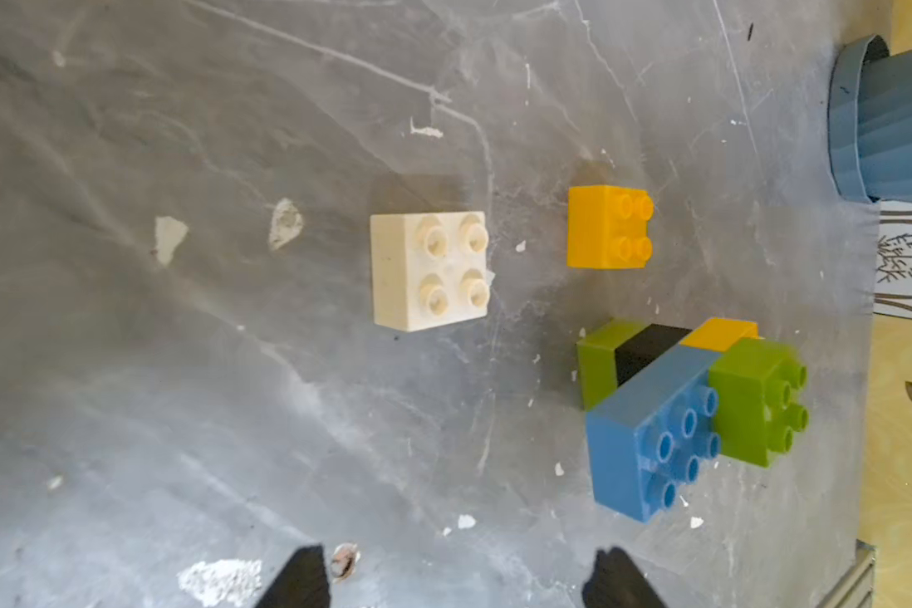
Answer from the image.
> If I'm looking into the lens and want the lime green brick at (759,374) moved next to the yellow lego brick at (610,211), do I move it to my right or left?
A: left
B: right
B
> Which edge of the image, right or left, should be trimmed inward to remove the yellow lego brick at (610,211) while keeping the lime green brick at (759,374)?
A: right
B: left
B
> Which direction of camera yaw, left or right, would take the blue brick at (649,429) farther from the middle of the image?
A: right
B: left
B
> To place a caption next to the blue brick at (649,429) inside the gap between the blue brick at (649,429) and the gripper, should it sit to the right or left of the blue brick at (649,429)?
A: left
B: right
A
